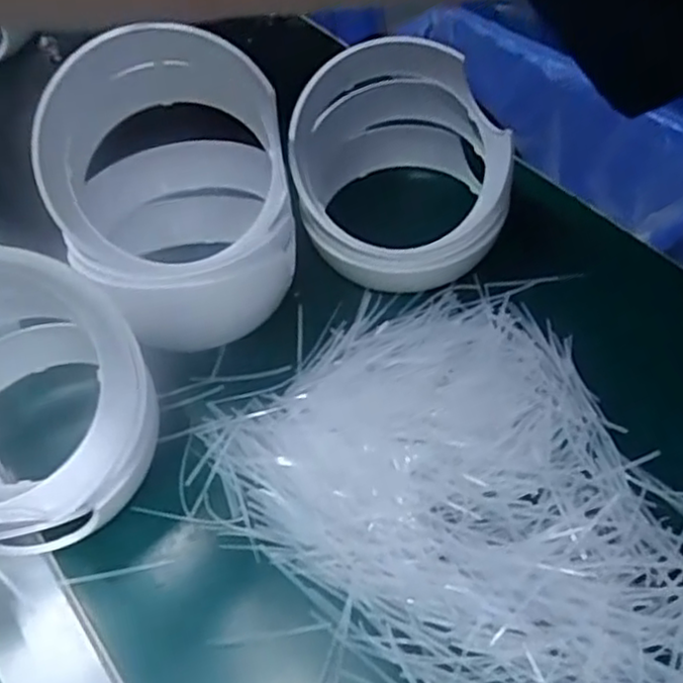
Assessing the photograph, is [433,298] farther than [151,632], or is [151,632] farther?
[433,298]

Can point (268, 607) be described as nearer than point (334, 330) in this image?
Yes

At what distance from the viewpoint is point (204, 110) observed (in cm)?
38.8

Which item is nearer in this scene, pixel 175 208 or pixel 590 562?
pixel 590 562

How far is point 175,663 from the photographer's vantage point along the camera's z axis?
0.971 ft

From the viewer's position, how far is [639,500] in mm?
309

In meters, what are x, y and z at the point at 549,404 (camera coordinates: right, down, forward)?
(0.101, 0.031, 0.344)

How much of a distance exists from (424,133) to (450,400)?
182 millimetres

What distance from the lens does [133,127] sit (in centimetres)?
38.9

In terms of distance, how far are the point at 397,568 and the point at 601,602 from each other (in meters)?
0.085

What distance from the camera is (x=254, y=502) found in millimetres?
333

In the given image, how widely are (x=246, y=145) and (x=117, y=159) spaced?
2.83 inches

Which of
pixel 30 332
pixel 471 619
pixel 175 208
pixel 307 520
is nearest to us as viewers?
pixel 471 619

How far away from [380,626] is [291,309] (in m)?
0.178

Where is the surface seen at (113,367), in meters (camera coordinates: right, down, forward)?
(-0.102, 0.012, 0.316)

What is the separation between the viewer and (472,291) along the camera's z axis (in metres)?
0.394

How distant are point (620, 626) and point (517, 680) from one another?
48 millimetres

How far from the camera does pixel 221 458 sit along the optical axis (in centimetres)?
34.6

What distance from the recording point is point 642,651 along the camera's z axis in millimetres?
281

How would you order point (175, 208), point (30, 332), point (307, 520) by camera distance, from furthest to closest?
point (175, 208), point (30, 332), point (307, 520)

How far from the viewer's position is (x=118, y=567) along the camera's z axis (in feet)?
1.059

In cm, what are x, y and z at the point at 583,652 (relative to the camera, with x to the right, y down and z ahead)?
(9.7, 12.5, 28.3)

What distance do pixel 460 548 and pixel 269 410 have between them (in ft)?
0.376
